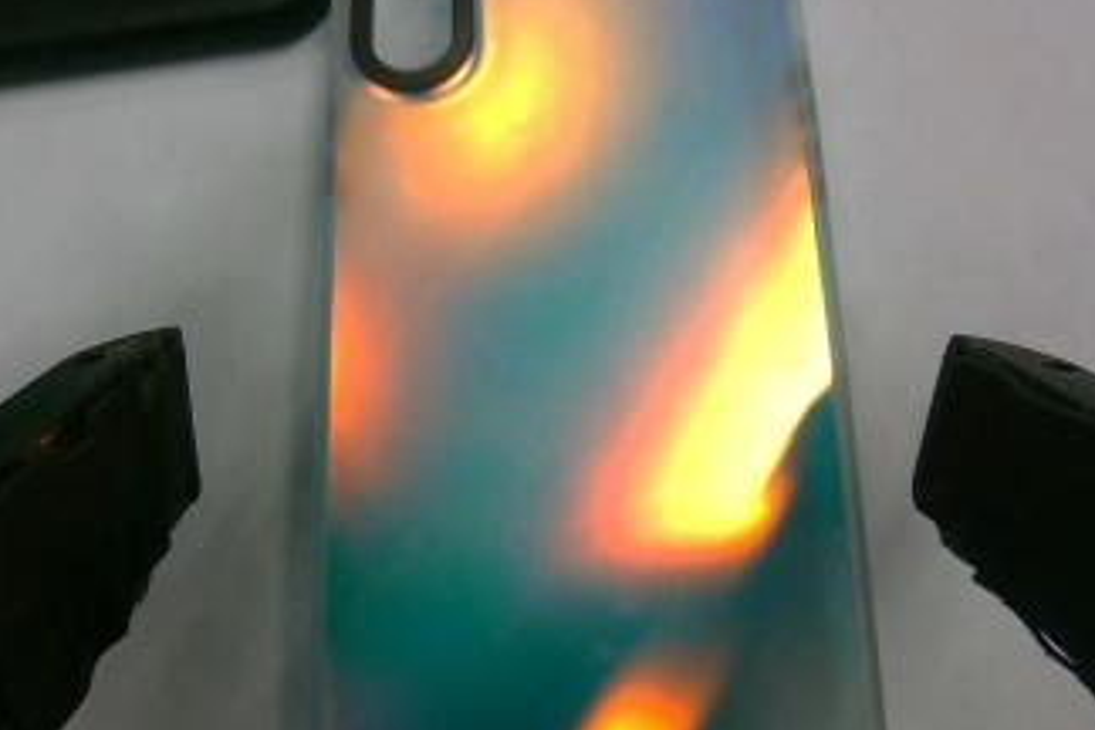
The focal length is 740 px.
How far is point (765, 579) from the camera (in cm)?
9.8
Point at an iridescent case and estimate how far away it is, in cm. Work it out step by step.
Location: (599, 559)
Opposite edges: (332, 331), (829, 331)
Size in the image = 829 - 332 = 497 px
Physical size ≈ 7.2 cm
Depth = focal length * physical size / size in the image = 740 * 7.2 / 497 = 10.7 cm
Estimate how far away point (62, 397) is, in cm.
6.9
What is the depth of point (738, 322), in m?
0.106
